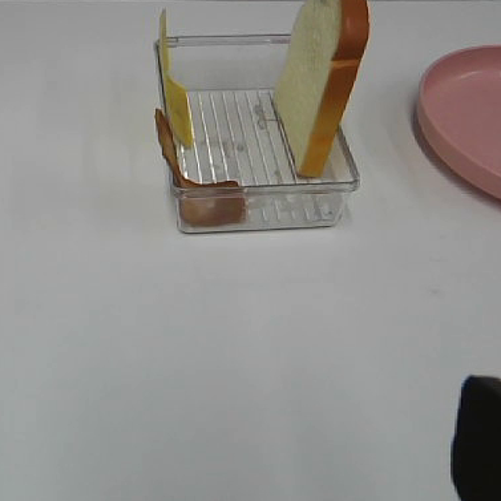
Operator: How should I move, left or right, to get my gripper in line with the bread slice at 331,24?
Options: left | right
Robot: right
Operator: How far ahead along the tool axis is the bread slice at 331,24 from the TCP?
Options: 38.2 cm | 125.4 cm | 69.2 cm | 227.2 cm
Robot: 38.2 cm
